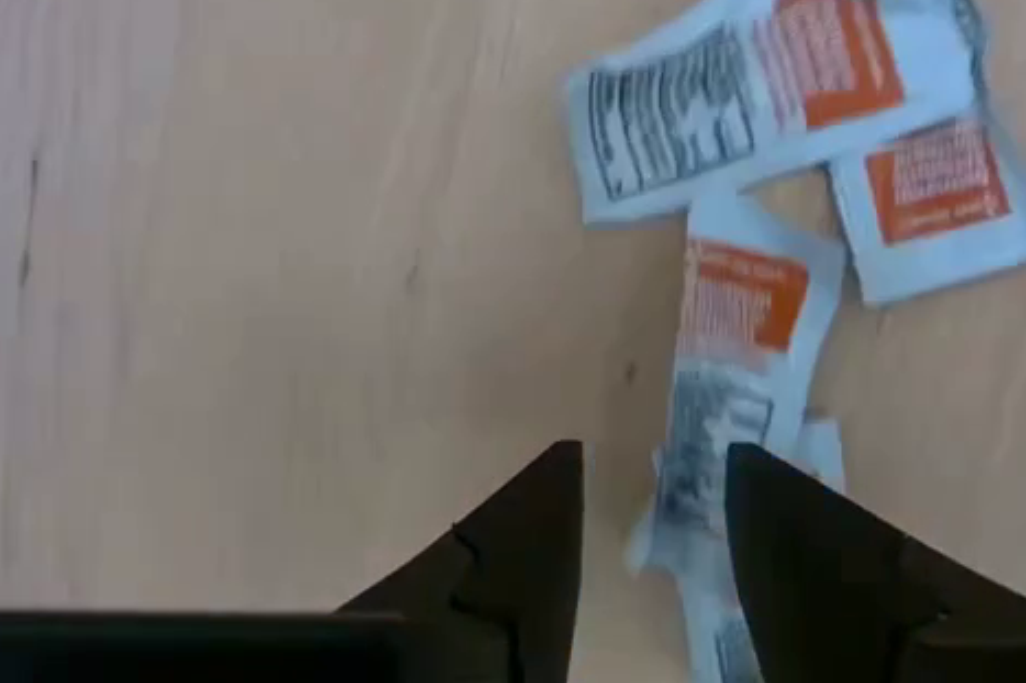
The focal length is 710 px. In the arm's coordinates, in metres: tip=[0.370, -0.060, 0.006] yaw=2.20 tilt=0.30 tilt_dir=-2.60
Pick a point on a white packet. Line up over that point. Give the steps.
White packet: pixel (811, 62)
Going straight down, the gripper lands at: (625, 464)
Offset right in the image ≈ 0.027 m
Offset up in the image ≈ 0.063 m
Image right, in the arm's axes = (cos(yaw), sin(yaw)) = (cos(2.20), sin(2.20)) = (-0.589, 0.808)
Image up, in the arm's axes = (-sin(yaw), cos(yaw)) = (-0.808, -0.589)
Move = offset right * image right + offset up * image up = 0.027 * (-0.589, 0.808) + 0.063 * (-0.808, -0.589) = (-0.067, -0.015) m
New position = tip + move = (0.370, -0.060) + (-0.067, -0.015) = (0.303, -0.075) m
Length of the move = sqrt((-0.067)^2 + (-0.015)^2) = 0.069 m
Lined up before the move (within 0.02 m)? 0.069 >= 0.02, so no
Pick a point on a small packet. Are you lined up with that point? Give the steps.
Small packet: pixel (943, 216)
Going straight down, the gripper lands at: (625, 464)
Offset right in the image ≈ 0.049 m
Offset up in the image ≈ 0.040 m
Image right, in the arm's axes = (cos(yaw), sin(yaw)) = (cos(2.20), sin(2.20)) = (-0.589, 0.808)
Image up, in the arm's axes = (-sin(yaw), cos(yaw)) = (-0.808, -0.589)
Move = offset right * image right + offset up * image up = 0.049 * (-0.589, 0.808) + 0.040 * (-0.808, -0.589) = (-0.061, 0.016) m
New position = tip + move = (0.370, -0.060) + (-0.061, 0.016) = (0.309, -0.044) m
Length of the move = sqrt((-0.061)^2 + 0.016^2) = 0.063 m
Lined up (within 0.02 m)? 0.063 >= 0.02, so no
